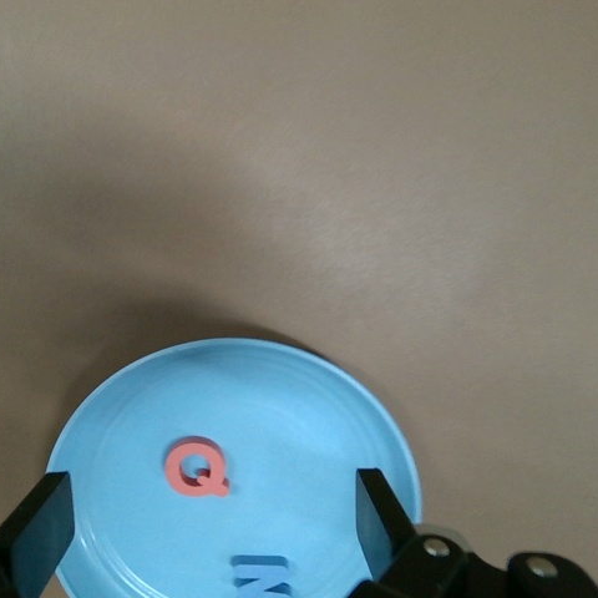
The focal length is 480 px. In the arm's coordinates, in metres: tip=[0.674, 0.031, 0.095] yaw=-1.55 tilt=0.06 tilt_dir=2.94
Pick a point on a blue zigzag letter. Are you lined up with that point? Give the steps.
Blue zigzag letter: pixel (263, 577)
Spot straight below the gripper: (226, 384)
Gap right in the picture ≈ 0.020 m
Gap up in the picture ≈ -0.114 m
Picture right, in the arm's axes = (cos(yaw), sin(yaw)) = (cos(-1.55), sin(-1.55)) = (0.021, -1.000)
Picture up, in the arm's axes = (-sin(yaw), cos(yaw)) = (1.000, 0.021)
Move = gap right * picture right + gap up * picture up = 0.020 * (0.021, -1.000) + (-0.114) * (1.000, 0.021) = (-0.114, -0.022) m
New position = tip + move = (0.674, 0.031) + (-0.114, -0.022) = (0.560, 0.009) m
Length of the move = sqrt((-0.114)^2 + (-0.022)^2) = 0.116 m
Lined up (within 0.02 m)? 0.116 >= 0.02, so no
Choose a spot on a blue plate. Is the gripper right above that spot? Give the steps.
Blue plate: pixel (257, 399)
Spot straight below the gripper: (226, 384)
Gap right in the picture ≈ 0.017 m
Gap up in the picture ≈ -0.009 m
Picture right, in the arm's axes = (cos(yaw), sin(yaw)) = (cos(-1.55), sin(-1.55)) = (0.021, -1.000)
Picture up, in the arm's axes = (-sin(yaw), cos(yaw)) = (1.000, 0.021)
Move = gap right * picture right + gap up * picture up = 0.017 * (0.021, -1.000) + (-0.009) * (1.000, 0.021) = (-0.009, -0.017) m
New position = tip + move = (0.674, 0.031) + (-0.009, -0.017) = (0.665, 0.014) m
Length of the move = sqrt((-0.009)^2 + (-0.017)^2) = 0.019 m
Lined up (within 0.02 m)? 0.019 < 0.02, so yes
